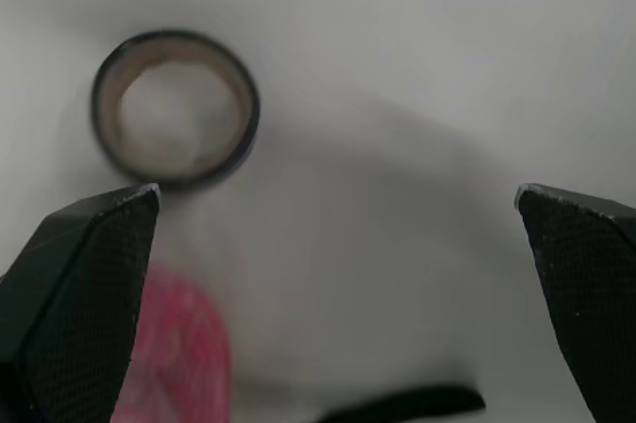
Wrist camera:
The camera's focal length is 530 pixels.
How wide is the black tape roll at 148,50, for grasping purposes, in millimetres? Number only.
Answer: 43
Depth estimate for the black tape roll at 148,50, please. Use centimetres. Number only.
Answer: 14
